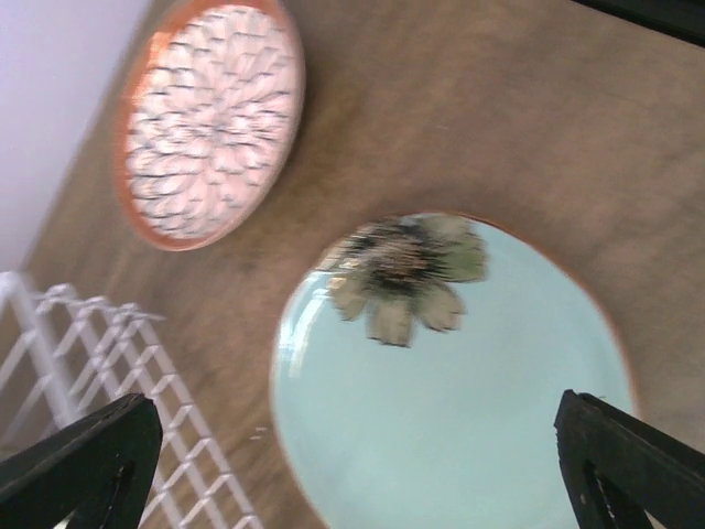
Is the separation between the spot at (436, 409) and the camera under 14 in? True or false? True
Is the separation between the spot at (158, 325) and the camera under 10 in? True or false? False
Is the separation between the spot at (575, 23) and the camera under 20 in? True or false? True
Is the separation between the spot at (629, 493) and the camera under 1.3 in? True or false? False
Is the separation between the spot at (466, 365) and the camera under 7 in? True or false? False
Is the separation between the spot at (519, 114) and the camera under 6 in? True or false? False
